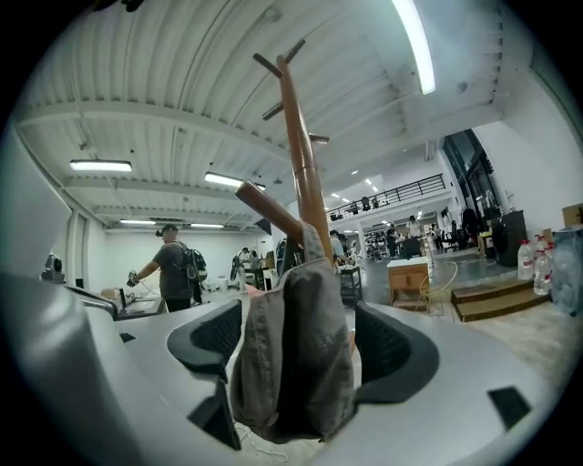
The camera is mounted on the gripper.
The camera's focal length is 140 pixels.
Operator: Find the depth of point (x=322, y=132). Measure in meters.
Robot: 1.98 m
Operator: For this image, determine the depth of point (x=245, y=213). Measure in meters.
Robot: 5.05 m
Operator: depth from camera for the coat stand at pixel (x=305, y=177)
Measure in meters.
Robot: 0.16 m
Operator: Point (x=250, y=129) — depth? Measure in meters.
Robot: 1.76 m
